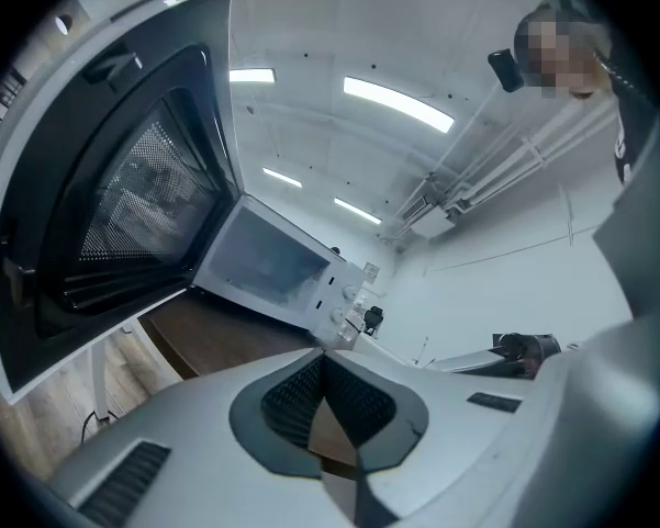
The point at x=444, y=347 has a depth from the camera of 169.0 cm.
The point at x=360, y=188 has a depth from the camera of 353.2 cm.
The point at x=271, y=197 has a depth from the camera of 454.6 cm.
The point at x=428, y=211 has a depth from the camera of 249.3 cm.
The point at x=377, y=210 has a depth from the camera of 398.4 cm.
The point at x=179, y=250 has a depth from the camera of 20.4 cm.
